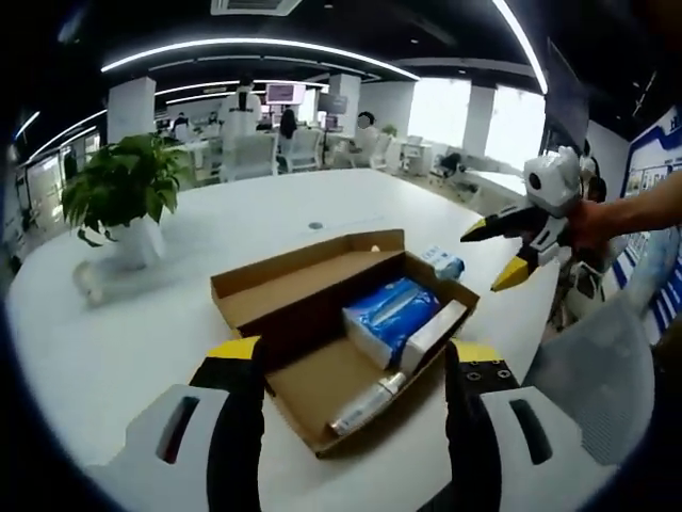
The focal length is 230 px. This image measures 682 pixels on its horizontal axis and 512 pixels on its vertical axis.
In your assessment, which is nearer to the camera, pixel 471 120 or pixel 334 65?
pixel 471 120

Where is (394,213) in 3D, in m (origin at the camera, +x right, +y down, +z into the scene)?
(0.148, -0.113, 0.745)

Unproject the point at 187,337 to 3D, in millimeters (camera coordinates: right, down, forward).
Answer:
(-255, 140, 264)

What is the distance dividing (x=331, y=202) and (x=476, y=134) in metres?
4.861

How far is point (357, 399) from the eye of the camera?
0.700ft

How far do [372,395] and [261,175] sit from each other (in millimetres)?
2195

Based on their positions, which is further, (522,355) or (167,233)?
(167,233)

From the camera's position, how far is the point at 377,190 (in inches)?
37.49

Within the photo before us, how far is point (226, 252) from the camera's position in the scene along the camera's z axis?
0.465 metres

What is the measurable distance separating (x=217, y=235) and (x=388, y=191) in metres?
0.705

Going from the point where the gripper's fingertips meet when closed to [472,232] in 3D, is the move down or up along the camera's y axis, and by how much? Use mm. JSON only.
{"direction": "up", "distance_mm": 73}

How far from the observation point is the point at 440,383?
10.10 inches

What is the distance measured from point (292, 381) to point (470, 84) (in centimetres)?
588.5

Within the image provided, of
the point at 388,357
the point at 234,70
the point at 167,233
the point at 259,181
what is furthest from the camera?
the point at 234,70

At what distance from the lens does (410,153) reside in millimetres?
4423

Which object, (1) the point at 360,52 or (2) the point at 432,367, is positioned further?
(1) the point at 360,52

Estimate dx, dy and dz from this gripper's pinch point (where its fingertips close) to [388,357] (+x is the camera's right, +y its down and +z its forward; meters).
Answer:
(0.051, 0.090, 0.138)

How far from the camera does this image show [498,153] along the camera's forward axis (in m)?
3.761

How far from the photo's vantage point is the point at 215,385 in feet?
0.202

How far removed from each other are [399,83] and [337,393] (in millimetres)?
6841

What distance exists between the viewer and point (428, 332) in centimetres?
26.4

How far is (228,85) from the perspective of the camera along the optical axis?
471.2 centimetres

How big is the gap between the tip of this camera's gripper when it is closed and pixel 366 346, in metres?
0.187

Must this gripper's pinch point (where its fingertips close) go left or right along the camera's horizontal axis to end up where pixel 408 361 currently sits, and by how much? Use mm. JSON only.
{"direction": "right", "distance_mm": 77}

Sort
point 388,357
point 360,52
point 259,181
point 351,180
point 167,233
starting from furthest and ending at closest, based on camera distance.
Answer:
point 360,52, point 351,180, point 259,181, point 167,233, point 388,357

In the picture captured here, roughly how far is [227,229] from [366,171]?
0.924 meters

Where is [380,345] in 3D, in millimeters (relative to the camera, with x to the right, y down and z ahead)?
(38, 123, 267)
